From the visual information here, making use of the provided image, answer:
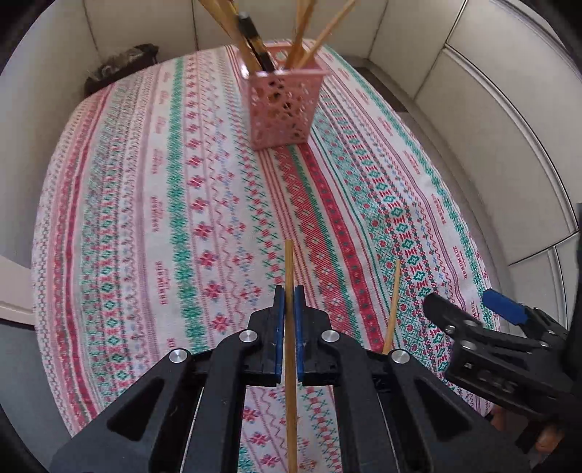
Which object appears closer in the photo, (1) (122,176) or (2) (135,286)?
(2) (135,286)

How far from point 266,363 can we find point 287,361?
0.159 ft

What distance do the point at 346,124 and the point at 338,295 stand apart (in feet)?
0.673

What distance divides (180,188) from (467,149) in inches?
33.86

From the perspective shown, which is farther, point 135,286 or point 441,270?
point 441,270

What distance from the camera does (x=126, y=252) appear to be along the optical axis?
0.172m

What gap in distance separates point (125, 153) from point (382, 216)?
308 mm

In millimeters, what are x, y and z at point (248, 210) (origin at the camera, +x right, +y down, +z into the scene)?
(-38, -25, 199)

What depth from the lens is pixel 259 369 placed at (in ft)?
0.207

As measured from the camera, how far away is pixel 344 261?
0.619 feet

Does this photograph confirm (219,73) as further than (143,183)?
Yes

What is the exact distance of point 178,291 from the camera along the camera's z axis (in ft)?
0.547

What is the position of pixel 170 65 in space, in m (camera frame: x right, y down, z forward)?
(-0.225, -0.321, 0.277)

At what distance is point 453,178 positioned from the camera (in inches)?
26.02

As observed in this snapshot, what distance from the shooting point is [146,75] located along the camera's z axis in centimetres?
26.6

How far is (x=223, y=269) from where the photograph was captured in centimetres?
17.7

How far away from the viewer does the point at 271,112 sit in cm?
19.5
